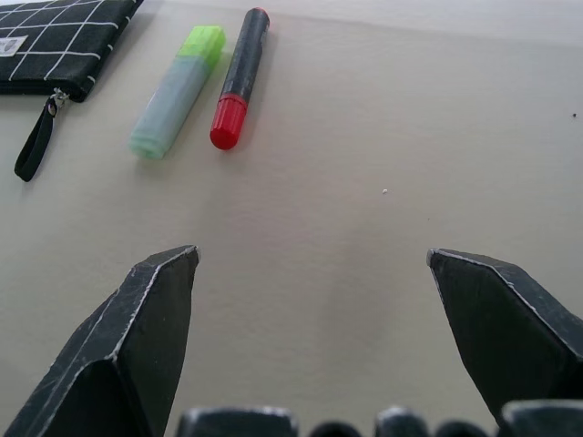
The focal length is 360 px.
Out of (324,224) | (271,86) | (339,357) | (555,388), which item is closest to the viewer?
(555,388)

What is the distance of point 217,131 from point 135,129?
51 mm

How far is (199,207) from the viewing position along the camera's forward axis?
7.10 inches

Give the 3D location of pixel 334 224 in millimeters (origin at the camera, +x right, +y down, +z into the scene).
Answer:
(21, 3, 160)

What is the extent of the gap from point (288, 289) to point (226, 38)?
0.194m

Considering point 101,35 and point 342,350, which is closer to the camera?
point 342,350

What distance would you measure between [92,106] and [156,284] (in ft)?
0.733

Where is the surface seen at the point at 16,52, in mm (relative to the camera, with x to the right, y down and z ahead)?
(-208, -128, 274)

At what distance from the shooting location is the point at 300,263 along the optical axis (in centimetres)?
15.2

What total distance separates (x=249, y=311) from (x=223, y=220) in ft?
0.161

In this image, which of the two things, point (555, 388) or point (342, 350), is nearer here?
point (555, 388)

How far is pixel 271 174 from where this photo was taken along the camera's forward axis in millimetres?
183

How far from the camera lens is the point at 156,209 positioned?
0.186 m

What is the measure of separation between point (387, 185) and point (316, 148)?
0.140ft

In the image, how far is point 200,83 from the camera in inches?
8.86

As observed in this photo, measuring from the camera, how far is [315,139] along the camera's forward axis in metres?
0.189

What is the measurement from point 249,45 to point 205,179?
0.310 feet

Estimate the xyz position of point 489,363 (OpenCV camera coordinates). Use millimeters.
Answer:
(42, 30, 73)

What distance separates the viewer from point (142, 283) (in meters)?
0.069

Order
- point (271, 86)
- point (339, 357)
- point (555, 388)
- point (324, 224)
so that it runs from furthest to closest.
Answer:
point (271, 86) → point (324, 224) → point (339, 357) → point (555, 388)

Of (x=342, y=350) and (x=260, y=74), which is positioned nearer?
(x=342, y=350)

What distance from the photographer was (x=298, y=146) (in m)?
0.189

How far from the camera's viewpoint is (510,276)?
7.2cm
